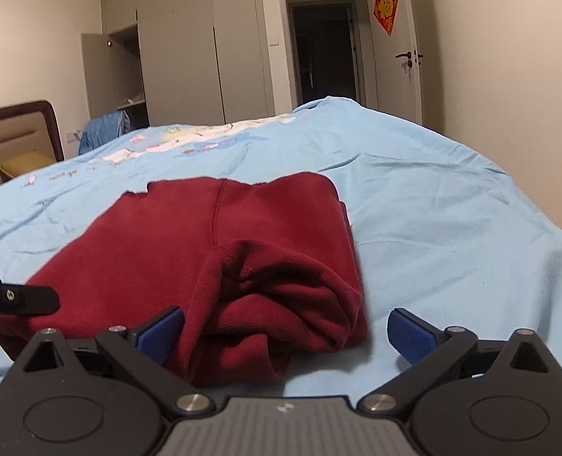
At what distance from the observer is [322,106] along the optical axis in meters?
1.493

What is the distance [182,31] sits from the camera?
2.777 m

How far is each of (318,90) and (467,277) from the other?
4.691 m

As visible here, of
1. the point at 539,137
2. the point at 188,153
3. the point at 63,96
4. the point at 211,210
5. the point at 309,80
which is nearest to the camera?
the point at 211,210

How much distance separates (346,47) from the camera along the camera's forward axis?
416.4 centimetres

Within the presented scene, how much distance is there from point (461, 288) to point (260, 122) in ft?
4.438

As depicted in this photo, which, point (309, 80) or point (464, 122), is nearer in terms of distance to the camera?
point (464, 122)

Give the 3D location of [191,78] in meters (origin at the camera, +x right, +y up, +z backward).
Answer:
(-0.940, 1.554, -2.969)

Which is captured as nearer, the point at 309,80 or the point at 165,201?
the point at 165,201

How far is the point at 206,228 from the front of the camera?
26.2cm

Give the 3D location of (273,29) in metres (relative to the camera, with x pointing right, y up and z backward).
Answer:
(-0.079, 1.967, -2.708)

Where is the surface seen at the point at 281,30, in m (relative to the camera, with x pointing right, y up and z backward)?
(0.002, 1.948, -2.706)

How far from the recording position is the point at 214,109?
307.7cm

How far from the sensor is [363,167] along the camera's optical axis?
453 millimetres

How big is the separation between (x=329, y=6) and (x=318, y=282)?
4771 millimetres

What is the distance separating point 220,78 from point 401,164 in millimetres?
2999

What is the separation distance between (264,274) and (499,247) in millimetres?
186

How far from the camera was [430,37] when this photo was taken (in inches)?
87.00

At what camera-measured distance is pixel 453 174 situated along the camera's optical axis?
388 millimetres

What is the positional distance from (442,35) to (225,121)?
224.6 centimetres

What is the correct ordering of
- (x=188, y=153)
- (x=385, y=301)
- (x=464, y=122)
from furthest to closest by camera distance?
(x=464, y=122)
(x=188, y=153)
(x=385, y=301)

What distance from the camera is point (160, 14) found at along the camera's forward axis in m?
2.713

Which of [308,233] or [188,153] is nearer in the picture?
[308,233]
